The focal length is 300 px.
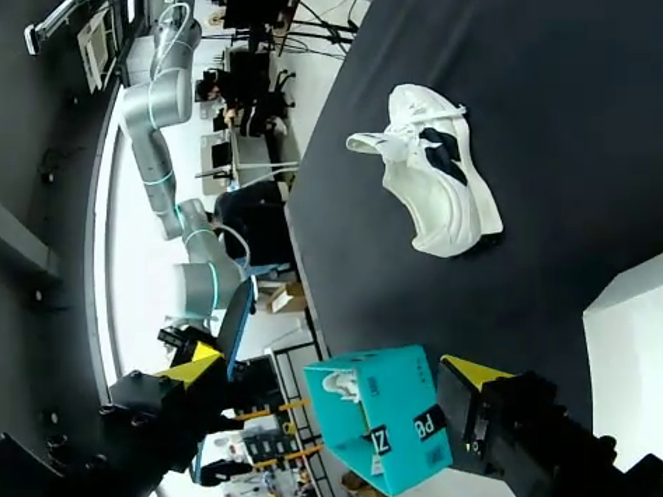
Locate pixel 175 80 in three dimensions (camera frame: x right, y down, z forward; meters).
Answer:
(-0.359, -0.388, 0.534)

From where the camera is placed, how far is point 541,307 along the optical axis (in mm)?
301

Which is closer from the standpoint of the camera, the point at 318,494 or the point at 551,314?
the point at 551,314

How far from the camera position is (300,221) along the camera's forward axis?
113.9cm

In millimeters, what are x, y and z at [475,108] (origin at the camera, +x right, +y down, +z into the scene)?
(203, -198, 349)

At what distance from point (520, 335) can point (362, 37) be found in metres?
0.667

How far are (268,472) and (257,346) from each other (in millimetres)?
1533

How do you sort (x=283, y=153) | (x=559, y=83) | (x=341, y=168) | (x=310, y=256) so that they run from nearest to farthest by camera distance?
(x=559, y=83) < (x=341, y=168) < (x=310, y=256) < (x=283, y=153)

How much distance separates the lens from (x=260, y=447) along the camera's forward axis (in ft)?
7.621

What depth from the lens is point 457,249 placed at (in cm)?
34.5

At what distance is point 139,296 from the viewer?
2.893m

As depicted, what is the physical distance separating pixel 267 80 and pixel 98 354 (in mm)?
3860

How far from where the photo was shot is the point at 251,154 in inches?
153.62

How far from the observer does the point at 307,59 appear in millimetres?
2714

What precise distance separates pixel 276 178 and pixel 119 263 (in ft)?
7.390

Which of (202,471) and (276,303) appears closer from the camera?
(202,471)

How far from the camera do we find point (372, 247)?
2.223 feet
